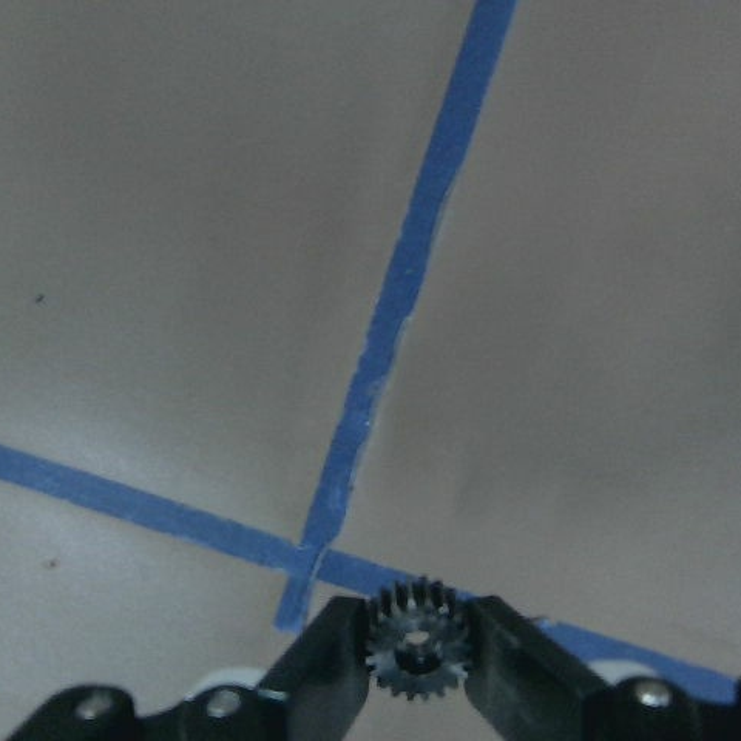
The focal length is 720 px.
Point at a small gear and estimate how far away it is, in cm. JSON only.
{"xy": [416, 644], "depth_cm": 14.5}
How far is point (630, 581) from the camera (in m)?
0.204
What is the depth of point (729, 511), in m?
0.200
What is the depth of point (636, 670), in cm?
18.9
